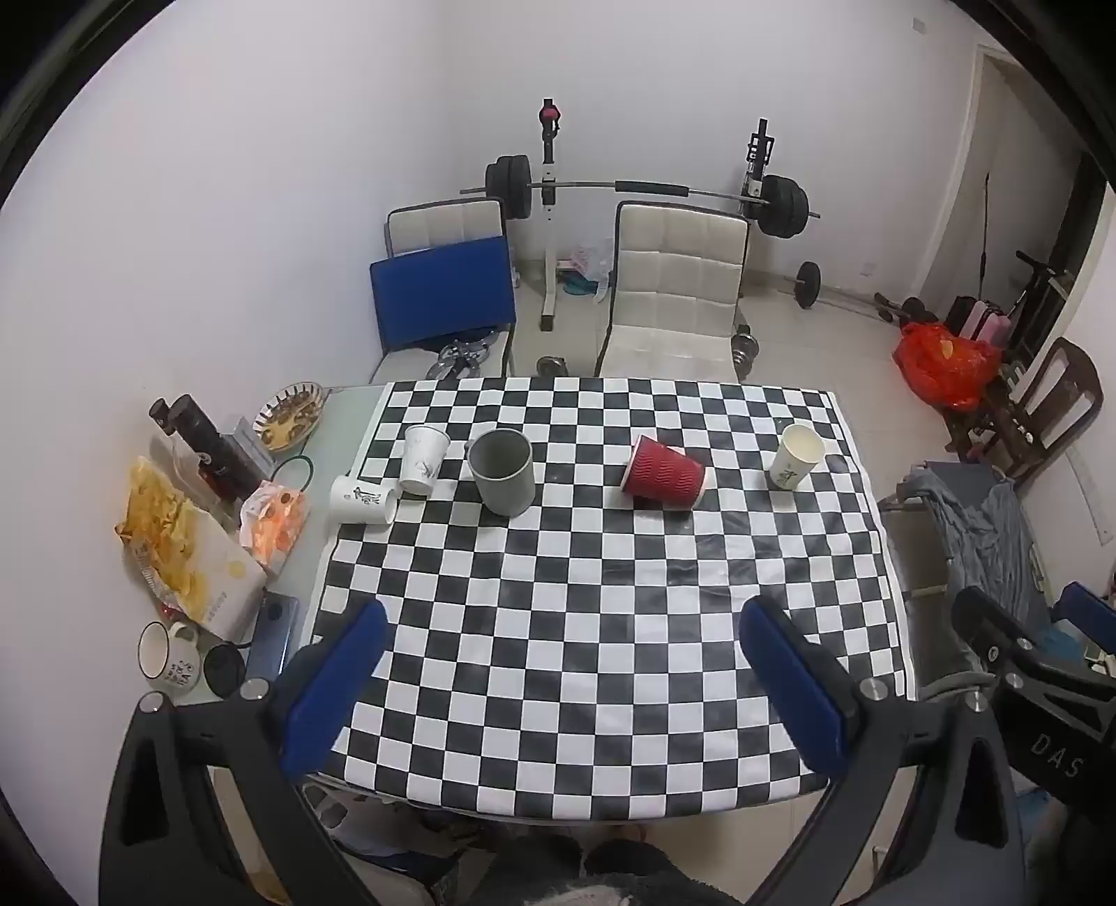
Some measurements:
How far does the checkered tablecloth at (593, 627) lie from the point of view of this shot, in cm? 53.5
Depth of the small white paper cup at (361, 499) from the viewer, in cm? 58.8
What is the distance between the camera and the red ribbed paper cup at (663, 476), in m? 0.584
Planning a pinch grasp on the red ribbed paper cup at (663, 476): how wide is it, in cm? 7.7
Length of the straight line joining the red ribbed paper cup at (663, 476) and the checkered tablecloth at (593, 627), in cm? 22.6
